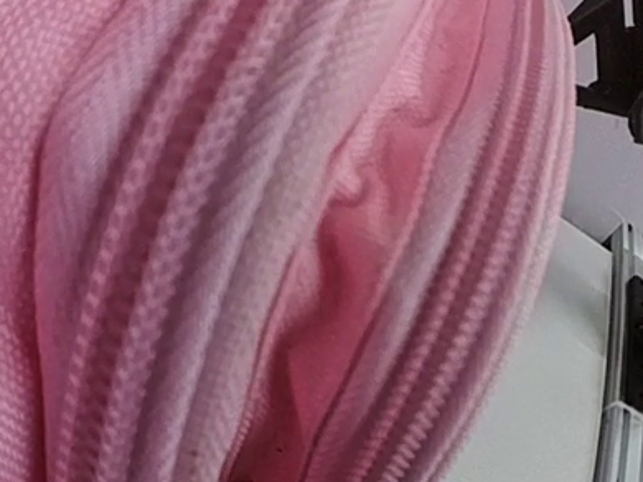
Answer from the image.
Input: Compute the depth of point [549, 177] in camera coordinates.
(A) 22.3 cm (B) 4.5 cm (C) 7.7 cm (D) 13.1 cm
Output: C
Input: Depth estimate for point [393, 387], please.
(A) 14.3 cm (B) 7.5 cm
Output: B
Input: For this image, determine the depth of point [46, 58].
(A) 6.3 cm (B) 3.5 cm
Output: A
